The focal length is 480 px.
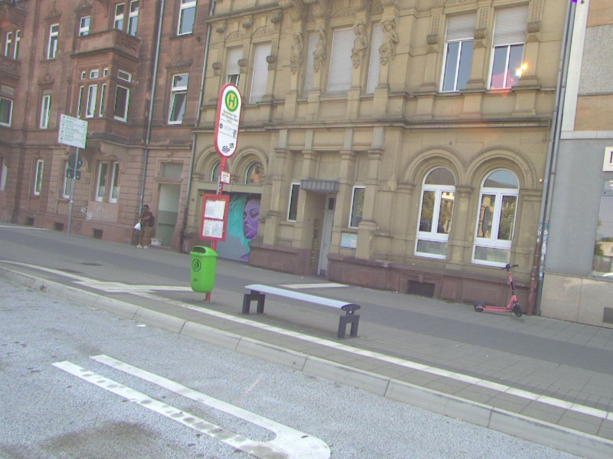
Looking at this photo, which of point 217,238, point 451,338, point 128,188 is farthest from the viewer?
point 128,188

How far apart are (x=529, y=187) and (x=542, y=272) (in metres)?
2.13

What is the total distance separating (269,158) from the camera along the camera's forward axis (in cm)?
1725

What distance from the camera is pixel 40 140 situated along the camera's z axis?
27.7m

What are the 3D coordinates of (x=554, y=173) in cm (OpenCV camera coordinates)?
(618, -136, 1147)

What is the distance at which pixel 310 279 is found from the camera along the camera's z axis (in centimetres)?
1485

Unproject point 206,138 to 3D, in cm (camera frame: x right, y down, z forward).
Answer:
(-388, -341, 1963)

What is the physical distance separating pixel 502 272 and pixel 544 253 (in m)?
1.22

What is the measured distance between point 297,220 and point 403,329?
8379mm

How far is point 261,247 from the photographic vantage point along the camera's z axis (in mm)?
16770

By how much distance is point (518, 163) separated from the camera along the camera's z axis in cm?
1213

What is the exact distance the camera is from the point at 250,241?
744 inches

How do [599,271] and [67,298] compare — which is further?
[599,271]

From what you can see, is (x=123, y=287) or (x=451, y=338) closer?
(x=451, y=338)

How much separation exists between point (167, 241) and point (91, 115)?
6225 mm

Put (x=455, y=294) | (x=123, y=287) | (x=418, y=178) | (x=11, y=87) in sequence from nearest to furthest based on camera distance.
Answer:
(x=123, y=287)
(x=455, y=294)
(x=418, y=178)
(x=11, y=87)

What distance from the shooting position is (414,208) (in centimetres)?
1405

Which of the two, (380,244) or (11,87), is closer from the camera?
(380,244)

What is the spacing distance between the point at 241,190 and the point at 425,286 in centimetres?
791

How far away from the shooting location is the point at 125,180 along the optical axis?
2216 centimetres

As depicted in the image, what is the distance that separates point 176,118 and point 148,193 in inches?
154

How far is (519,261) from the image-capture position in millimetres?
11914

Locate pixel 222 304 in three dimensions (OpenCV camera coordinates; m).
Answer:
(-1.39, 1.22, 8.25)
